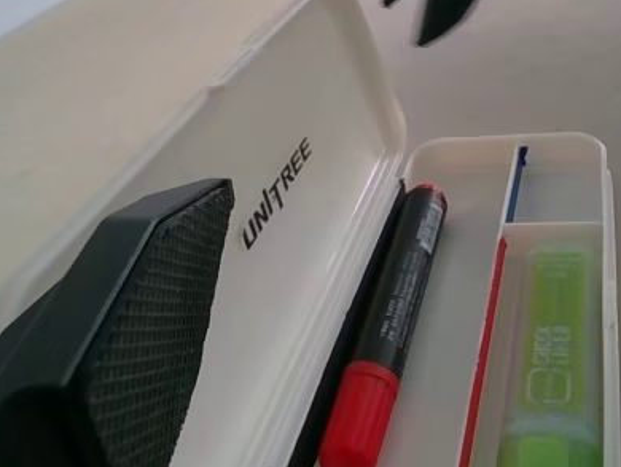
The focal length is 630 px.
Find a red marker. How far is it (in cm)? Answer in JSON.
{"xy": [362, 410], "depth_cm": 17.8}
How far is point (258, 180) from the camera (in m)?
0.190
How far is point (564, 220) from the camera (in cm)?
24.0
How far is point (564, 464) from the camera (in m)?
0.157
